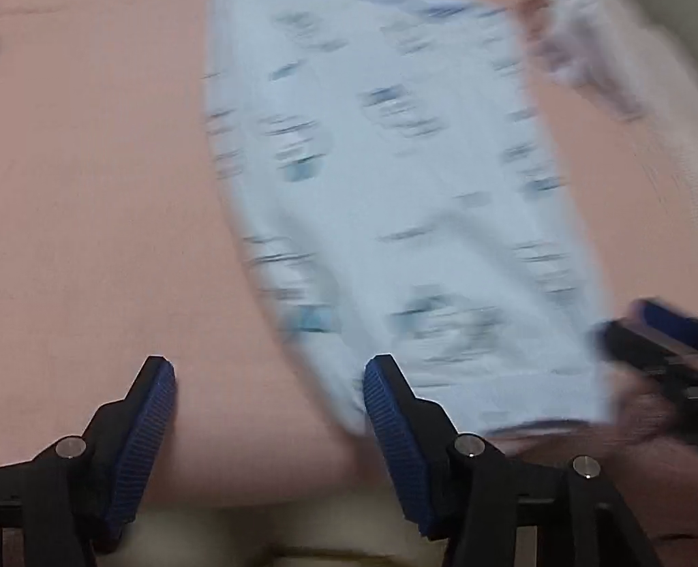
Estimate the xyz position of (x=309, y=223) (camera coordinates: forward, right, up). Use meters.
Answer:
(0.158, -0.015, 0.023)

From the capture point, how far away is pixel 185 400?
0.120 metres

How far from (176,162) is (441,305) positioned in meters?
0.119

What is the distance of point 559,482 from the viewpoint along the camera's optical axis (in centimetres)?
7.5

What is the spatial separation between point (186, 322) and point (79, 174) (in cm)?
7.3

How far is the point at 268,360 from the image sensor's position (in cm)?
13.7

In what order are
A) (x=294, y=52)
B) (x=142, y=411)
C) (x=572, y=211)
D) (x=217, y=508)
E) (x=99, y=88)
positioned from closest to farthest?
1. (x=142, y=411)
2. (x=217, y=508)
3. (x=99, y=88)
4. (x=294, y=52)
5. (x=572, y=211)

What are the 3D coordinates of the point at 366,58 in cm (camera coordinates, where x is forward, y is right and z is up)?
(22.4, 1.5, 13.2)

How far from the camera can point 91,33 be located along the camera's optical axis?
0.161m

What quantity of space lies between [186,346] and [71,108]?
0.118 metres

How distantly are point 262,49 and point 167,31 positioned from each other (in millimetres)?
54

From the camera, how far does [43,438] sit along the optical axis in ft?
0.314

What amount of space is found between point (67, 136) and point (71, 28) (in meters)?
0.086

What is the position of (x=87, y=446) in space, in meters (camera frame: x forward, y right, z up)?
(0.067, -0.050, -0.033)

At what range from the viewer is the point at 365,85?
210 millimetres

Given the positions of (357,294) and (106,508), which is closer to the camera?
(106,508)

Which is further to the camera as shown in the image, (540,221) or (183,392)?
(540,221)

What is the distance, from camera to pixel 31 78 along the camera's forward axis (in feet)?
0.450

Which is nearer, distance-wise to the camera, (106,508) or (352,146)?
(106,508)

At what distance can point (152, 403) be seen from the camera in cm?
9.1

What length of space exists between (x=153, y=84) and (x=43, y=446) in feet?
0.520

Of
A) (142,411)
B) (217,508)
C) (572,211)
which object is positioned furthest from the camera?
(572,211)

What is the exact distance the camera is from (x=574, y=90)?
0.368 metres
